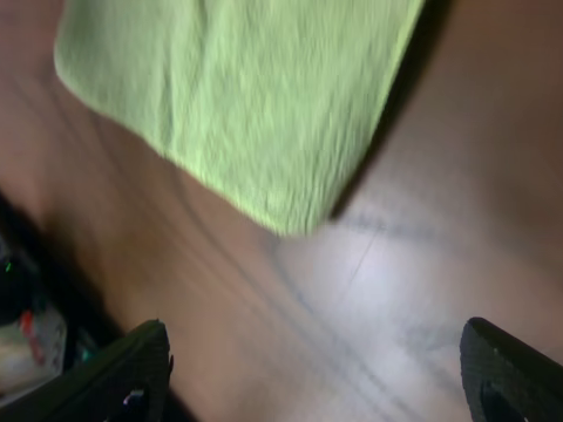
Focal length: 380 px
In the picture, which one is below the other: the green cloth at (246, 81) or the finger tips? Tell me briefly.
The finger tips appear below the green cloth at (246, 81) in the picture.

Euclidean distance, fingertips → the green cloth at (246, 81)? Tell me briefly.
approx 15.8 centimetres

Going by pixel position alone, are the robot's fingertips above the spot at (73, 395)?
yes

